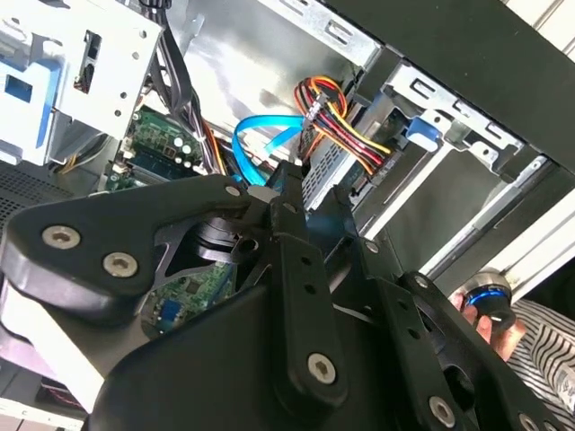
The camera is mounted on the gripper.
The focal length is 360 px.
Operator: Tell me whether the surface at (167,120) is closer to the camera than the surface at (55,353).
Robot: no
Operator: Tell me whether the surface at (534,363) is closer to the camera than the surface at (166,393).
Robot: no
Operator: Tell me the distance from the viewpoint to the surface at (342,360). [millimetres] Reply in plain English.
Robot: From the viewpoint of this photo, the surface at (342,360) is 67 mm away.
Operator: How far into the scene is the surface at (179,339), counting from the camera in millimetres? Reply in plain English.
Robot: The surface at (179,339) is at a depth of 63 mm.
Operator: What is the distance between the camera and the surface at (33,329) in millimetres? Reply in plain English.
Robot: The surface at (33,329) is at a depth of 65 mm.
